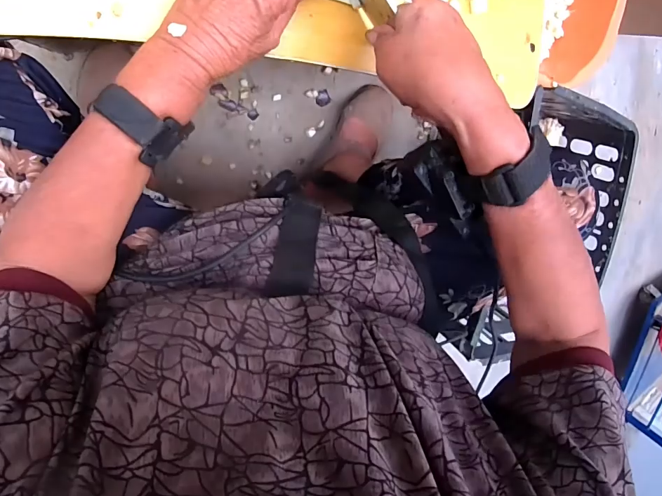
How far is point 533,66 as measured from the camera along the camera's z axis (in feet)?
1.419

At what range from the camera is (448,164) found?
28.9 centimetres

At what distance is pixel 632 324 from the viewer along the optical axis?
1518mm

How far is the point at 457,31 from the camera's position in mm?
238

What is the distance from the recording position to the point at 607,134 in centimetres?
74.3

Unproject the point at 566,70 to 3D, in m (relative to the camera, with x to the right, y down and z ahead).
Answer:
(0.498, -0.336, 0.735)

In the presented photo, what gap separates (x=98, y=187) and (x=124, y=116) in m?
0.048

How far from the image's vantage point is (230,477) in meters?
0.180

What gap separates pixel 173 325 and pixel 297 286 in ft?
0.344

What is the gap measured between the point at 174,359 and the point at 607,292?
157.7cm

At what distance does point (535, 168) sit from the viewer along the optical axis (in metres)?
0.237

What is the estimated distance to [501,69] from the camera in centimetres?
41.1

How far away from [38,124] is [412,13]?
263mm

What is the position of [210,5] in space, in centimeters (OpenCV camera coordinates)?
(-7.4, -15.6, 24.0)

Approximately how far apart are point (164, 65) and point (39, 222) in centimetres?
12.8

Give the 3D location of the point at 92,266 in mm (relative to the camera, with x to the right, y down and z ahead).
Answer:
(-152, 16, 248)

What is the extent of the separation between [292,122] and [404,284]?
39.1cm

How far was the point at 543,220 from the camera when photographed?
25.0cm
